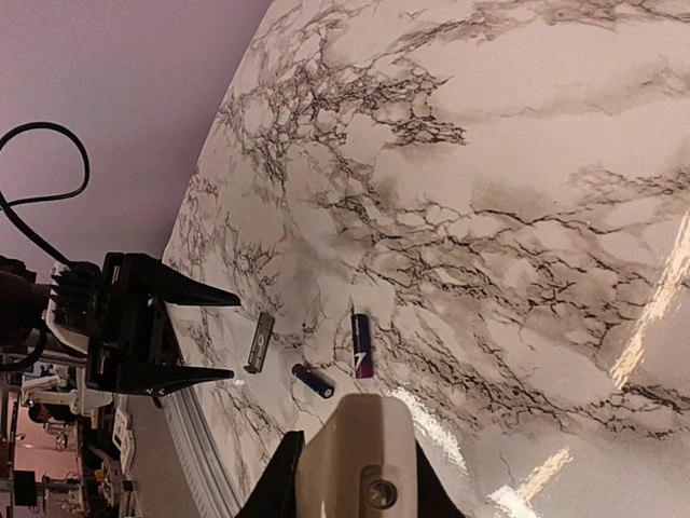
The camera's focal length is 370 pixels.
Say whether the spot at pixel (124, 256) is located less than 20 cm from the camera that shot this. no
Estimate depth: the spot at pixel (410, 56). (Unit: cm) The spot at pixel (410, 56) has a depth from the camera of 26.8 cm.
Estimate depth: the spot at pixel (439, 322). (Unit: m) From the viewpoint of this photo, the spot at pixel (439, 322) is 0.206 m away.
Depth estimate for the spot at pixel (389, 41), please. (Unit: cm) Looking through the camera, the spot at pixel (389, 41) is about 29.1 cm away.
